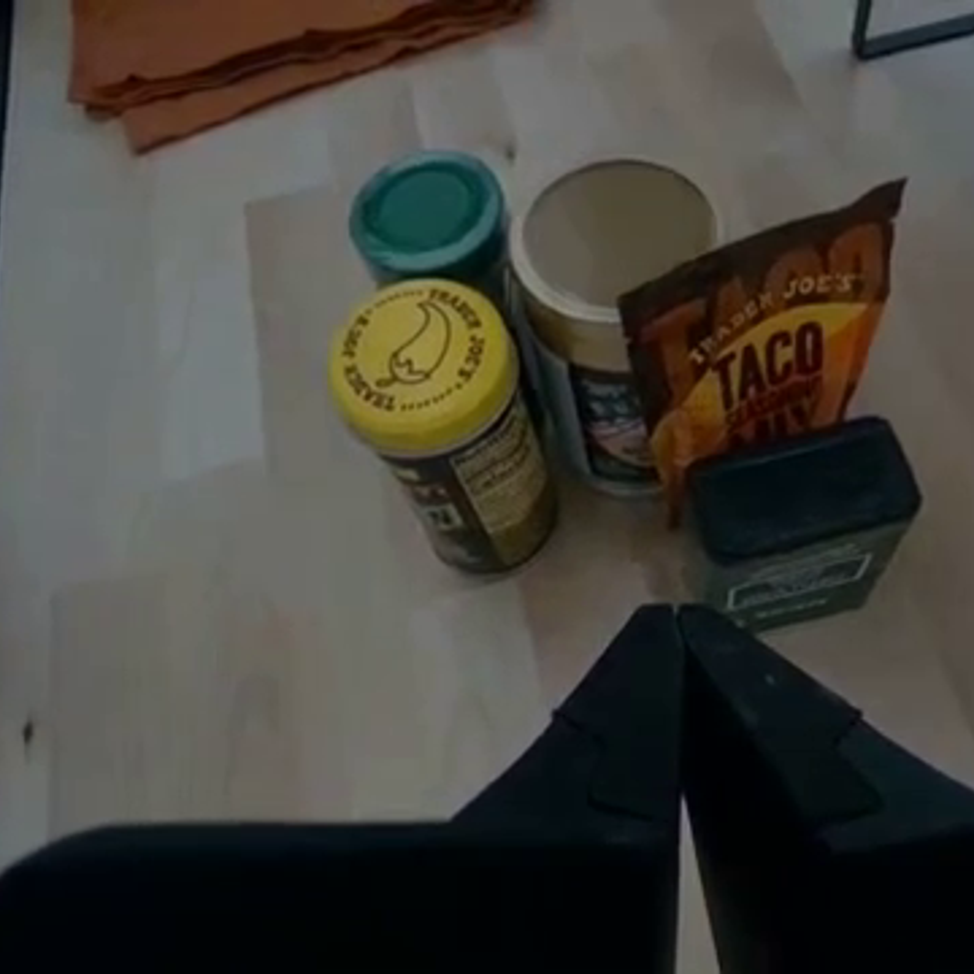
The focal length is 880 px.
(1) To get the orange taco-mix packet at (x=753, y=326) more centred, should the arm rotate the camera a bit left?
Solution: no
(2) Suppose a robot labels objects in order along a horizontal pass, and the tan-lidded jar at (x=620, y=220) gets a later label than the yellow-lidded jar at (x=420, y=355). Did it start at the right or left?
Solution: left
(3) Name the side of the yellow-lidded jar at (x=420, y=355) where the tan-lidded jar at (x=620, y=220) isn't, left or right.
Solution: left
